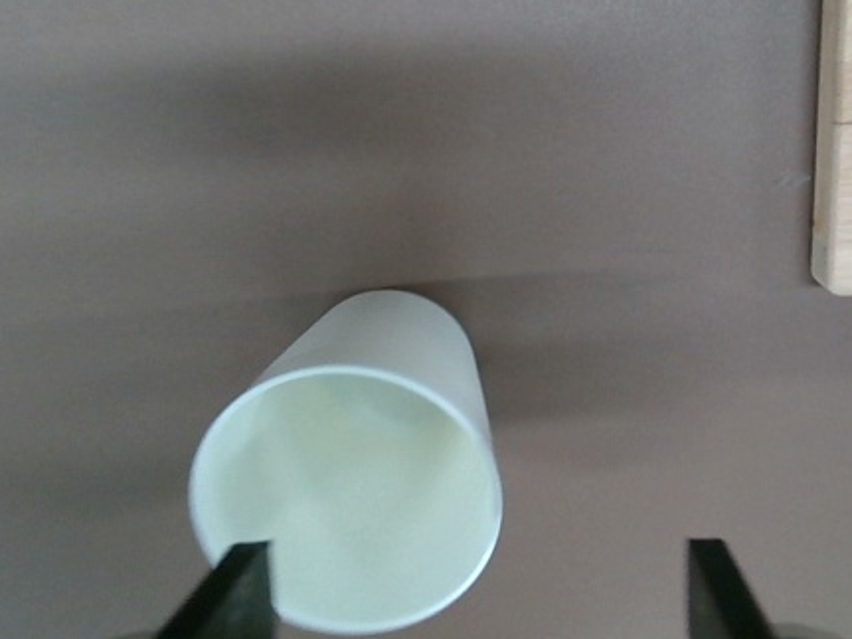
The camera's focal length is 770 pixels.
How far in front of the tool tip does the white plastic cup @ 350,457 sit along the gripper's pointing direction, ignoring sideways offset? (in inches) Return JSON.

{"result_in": 3.3}

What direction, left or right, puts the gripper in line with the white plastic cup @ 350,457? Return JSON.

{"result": "left"}

